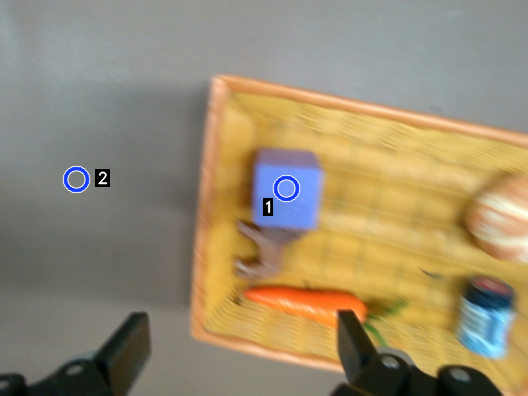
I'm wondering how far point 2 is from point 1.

10.4 in

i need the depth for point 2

15.1 in

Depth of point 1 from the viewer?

11.5 in

